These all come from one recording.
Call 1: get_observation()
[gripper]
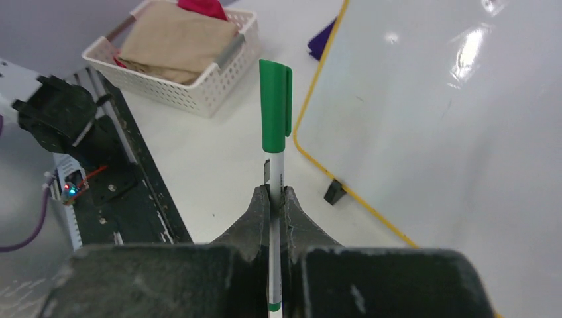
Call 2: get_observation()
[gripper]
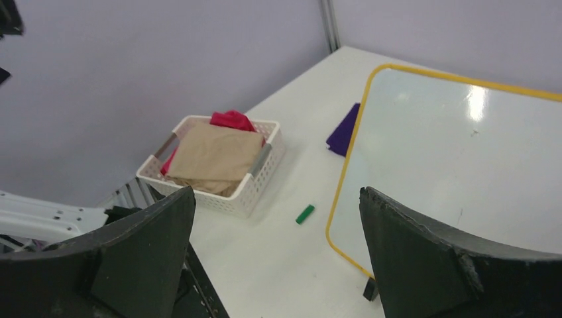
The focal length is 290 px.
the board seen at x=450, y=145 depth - 30 cm.
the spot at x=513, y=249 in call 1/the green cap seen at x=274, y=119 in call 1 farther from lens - The spot at x=513, y=249 in call 1.
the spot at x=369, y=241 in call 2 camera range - 13 cm.
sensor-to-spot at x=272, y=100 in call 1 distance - 13 cm.
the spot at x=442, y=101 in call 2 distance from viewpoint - 30 cm.
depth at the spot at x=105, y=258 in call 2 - 7 cm.
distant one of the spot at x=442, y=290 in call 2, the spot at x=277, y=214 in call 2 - The spot at x=277, y=214 in call 2.
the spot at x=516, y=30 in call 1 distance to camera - 22 cm.
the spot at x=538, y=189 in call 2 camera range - 25 cm.
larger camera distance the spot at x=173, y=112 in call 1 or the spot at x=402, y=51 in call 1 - The spot at x=173, y=112 in call 1.
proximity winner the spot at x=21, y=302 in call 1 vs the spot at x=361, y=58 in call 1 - The spot at x=361, y=58 in call 1.
